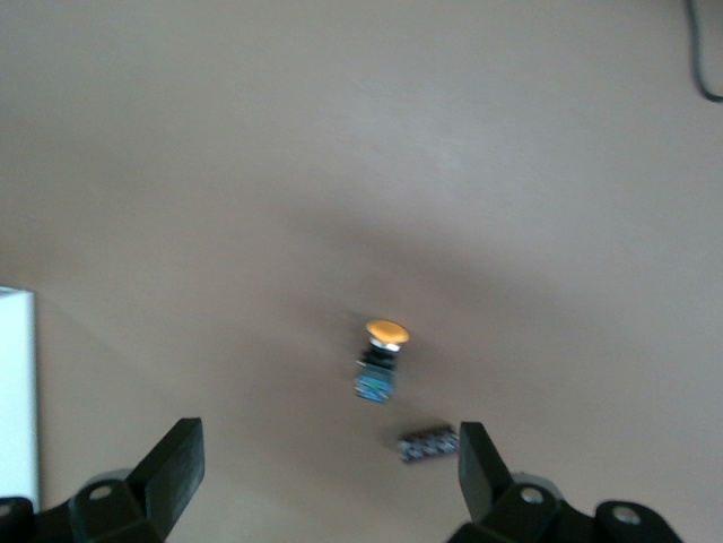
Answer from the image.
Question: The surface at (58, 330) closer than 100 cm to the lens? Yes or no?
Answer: Yes.

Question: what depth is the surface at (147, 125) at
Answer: 46.5 cm.

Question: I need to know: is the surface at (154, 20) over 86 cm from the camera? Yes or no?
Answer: No.

